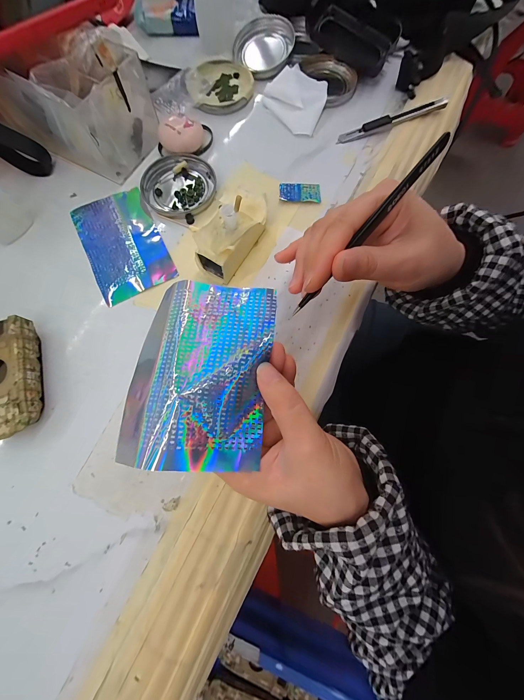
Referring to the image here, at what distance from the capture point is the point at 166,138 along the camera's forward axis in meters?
0.27

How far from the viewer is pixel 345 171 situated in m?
0.28

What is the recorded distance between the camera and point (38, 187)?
10.89 inches

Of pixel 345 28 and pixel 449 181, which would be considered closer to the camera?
pixel 345 28

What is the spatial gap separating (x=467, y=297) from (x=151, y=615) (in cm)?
33.7

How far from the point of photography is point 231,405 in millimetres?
154

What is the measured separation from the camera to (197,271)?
24.8 cm

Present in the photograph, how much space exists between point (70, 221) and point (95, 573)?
1.066 feet

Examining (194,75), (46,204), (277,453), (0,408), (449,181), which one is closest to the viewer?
(277,453)

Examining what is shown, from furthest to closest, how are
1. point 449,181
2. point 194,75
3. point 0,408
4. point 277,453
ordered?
point 449,181
point 194,75
point 0,408
point 277,453

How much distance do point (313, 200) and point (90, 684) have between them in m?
0.44

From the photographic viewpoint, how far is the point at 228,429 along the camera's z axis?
0.507ft

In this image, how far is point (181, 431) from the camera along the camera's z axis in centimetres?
14.6

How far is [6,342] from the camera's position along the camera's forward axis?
205 mm

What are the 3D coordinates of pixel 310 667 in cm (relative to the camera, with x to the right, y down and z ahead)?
(6.1, 39.2, 30.5)

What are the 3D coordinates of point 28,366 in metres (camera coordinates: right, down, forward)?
(-0.194, 0.014, 0.205)

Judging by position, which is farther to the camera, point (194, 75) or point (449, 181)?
point (449, 181)

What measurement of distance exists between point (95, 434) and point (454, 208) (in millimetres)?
351

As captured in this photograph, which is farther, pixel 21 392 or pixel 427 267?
pixel 21 392

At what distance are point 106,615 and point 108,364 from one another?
187 millimetres

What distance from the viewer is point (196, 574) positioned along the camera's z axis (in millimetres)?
178

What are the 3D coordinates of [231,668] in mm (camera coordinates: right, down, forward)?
(-41, 425, 329)

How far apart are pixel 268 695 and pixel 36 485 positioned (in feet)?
1.33
